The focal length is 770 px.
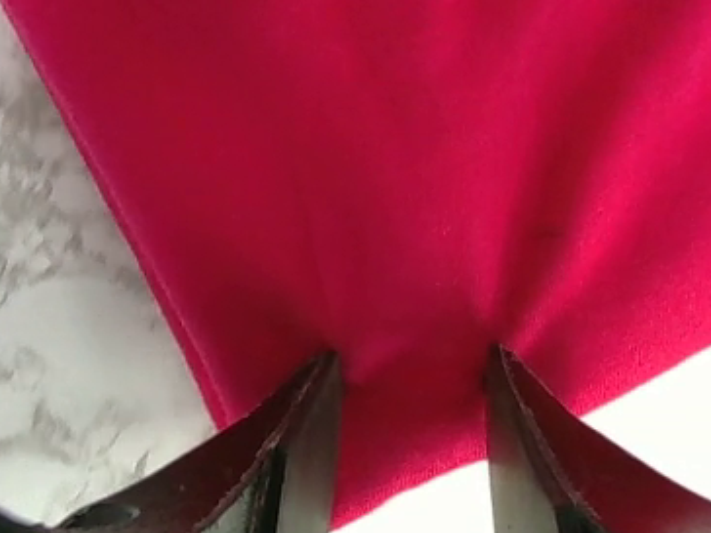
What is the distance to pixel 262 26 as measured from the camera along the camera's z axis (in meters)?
0.12

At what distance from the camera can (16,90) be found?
0.12m

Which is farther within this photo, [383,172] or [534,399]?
[383,172]

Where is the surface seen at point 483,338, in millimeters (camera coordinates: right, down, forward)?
(26, 15, 153)

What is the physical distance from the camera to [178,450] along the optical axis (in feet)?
0.50

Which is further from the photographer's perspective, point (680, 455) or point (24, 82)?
point (680, 455)

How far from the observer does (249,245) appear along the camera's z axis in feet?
0.43

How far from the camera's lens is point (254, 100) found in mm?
125

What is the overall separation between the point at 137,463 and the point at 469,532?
0.09 metres

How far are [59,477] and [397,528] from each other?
0.251 feet

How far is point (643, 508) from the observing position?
73mm

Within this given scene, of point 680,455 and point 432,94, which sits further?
point 680,455

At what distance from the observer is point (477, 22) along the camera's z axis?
129 mm

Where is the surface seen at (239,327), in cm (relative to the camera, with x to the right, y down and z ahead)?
(-2.0, 1.1, 13.7)

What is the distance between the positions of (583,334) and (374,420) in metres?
0.05

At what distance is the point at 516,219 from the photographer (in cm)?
14.7

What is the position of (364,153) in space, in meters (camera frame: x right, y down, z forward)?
(0.002, -0.019, 0.131)

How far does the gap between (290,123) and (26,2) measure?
1.63 inches

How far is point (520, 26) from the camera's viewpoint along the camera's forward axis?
13.3cm

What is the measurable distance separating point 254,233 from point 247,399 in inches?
1.26

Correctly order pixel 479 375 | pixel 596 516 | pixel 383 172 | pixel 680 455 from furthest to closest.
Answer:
1. pixel 680 455
2. pixel 479 375
3. pixel 383 172
4. pixel 596 516

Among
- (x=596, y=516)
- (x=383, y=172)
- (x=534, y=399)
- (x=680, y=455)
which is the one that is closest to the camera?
(x=596, y=516)

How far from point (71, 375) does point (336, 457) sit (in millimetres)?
50
